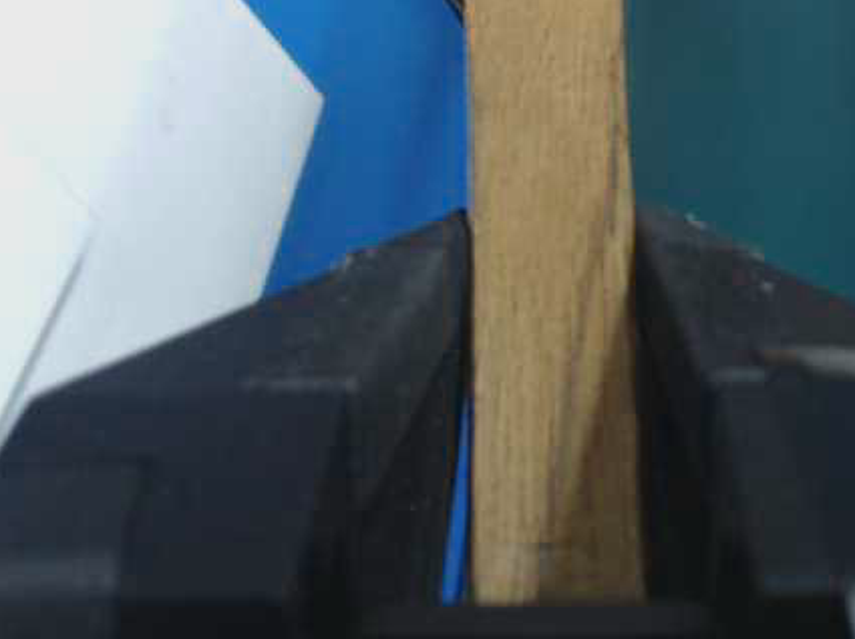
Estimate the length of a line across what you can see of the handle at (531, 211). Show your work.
Physical size ≈ 1.8 cm
Edges: (469, 213), (632, 208)
Apparent size = √((632 − 469)² + (213 − 208)²) = 163 px
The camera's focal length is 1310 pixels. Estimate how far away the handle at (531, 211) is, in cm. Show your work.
Distance = focal length × physical size ÷ apparent size = 1310 × 1.8 ÷ 163 = 14.5 cm
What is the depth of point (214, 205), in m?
0.480
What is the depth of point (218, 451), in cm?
7.5
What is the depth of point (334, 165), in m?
0.557
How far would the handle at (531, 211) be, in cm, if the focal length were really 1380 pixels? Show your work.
Distance = focal length × physical size ÷ apparent size = 1380 × 1.8 ÷ 163 = 15.2 cm
